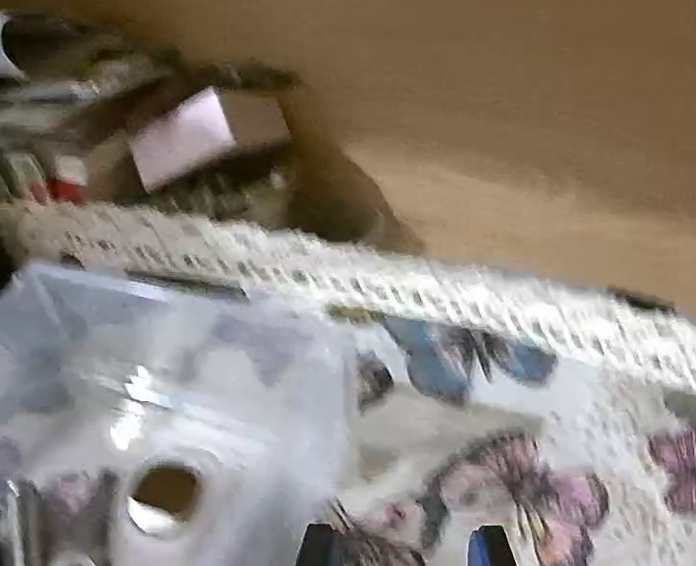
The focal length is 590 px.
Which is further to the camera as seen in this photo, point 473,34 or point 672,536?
point 473,34

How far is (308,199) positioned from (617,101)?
0.666 feet

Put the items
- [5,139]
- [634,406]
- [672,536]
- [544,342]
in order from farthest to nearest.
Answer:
[5,139] → [544,342] → [634,406] → [672,536]

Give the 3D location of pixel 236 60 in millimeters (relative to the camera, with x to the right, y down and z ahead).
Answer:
(-76, -152, 378)

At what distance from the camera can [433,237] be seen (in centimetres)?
39.5

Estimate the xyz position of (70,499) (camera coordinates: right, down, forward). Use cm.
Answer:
(-12.8, 9.1, 23.5)

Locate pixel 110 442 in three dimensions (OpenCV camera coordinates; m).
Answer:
(-0.115, 0.071, 0.262)

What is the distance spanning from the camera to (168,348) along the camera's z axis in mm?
254

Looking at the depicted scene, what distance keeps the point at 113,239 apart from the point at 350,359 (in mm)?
209

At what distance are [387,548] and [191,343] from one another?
0.12m

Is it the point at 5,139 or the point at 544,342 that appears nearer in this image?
the point at 544,342

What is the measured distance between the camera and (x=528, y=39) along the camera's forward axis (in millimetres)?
301

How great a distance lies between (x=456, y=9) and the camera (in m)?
0.31

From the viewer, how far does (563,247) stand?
36.1 cm

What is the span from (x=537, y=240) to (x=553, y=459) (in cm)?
16.6

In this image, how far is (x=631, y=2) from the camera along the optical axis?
26.4 cm

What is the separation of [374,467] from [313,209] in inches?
7.86

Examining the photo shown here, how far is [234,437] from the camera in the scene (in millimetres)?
261

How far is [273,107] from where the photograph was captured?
375 mm

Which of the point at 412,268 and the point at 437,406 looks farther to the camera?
the point at 412,268

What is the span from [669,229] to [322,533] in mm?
305

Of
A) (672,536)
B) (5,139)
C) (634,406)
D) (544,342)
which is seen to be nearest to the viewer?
(672,536)

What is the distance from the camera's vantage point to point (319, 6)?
33.7 centimetres
